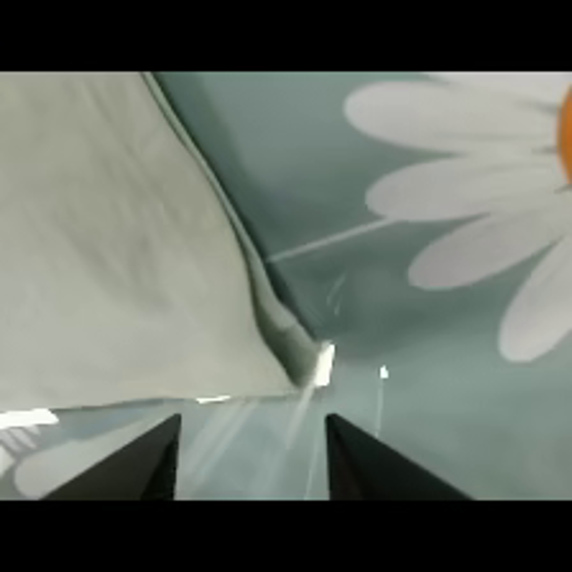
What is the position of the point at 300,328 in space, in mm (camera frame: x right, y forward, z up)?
(16, 187, -3)

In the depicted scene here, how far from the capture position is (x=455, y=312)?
158 mm

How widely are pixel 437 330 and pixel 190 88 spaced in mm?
94

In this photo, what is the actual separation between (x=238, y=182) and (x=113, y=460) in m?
0.083

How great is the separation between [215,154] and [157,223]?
32 mm

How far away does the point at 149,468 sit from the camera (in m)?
0.151

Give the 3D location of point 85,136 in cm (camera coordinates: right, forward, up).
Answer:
(-4.8, 17.4, 5.4)

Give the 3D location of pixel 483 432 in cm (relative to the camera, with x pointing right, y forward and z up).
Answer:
(7.2, 18.0, -3.5)

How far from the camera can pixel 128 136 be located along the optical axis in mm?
169

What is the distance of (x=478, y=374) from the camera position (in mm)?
167

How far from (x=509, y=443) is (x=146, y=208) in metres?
0.131

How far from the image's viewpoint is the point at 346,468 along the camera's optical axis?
16.8 centimetres

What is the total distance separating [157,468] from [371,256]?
8.2 centimetres

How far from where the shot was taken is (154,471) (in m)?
0.156

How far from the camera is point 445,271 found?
0.497ft

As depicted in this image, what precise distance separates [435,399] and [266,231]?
73mm

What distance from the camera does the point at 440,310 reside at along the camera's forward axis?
6.28 inches

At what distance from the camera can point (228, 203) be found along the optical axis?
170mm
